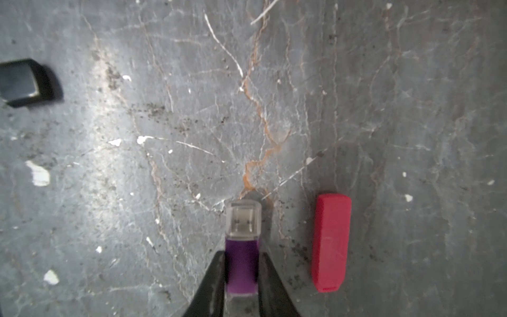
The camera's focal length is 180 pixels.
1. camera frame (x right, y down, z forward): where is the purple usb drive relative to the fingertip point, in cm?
(-0.1, 0.5, -0.9)
